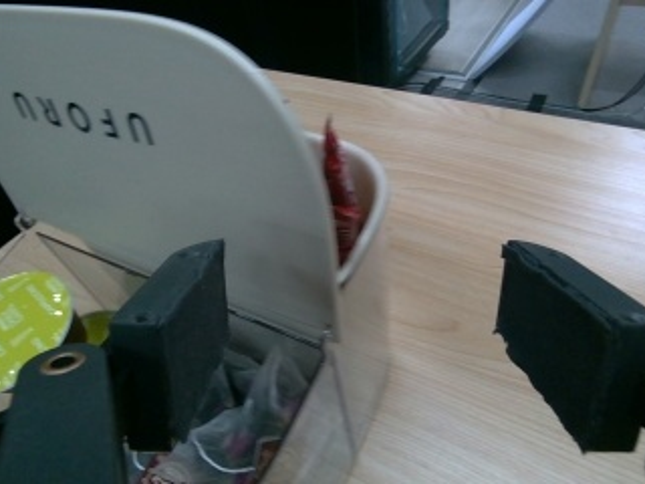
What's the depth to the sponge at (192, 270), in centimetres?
no sponge visible
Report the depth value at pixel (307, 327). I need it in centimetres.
14.0cm
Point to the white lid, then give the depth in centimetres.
(144, 152), 12.9cm
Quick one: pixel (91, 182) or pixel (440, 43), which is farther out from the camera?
pixel (440, 43)
